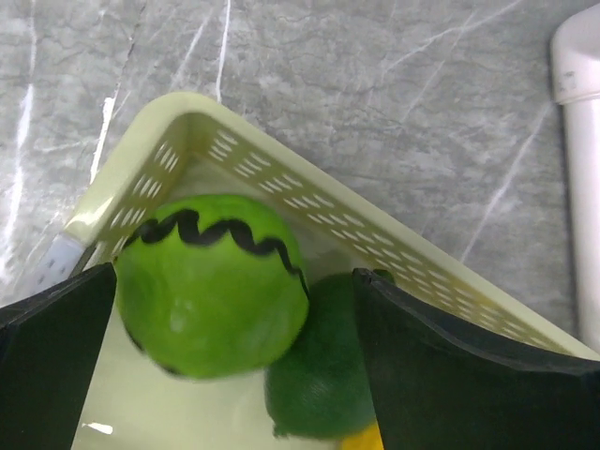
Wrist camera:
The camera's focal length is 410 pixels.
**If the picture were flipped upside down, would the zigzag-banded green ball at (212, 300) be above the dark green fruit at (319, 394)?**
no

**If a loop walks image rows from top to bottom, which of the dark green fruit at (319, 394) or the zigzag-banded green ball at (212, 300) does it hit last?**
the dark green fruit

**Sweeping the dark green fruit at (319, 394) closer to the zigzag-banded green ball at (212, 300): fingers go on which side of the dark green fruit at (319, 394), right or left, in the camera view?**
right

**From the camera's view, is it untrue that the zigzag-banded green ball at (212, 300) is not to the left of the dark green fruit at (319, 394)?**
yes

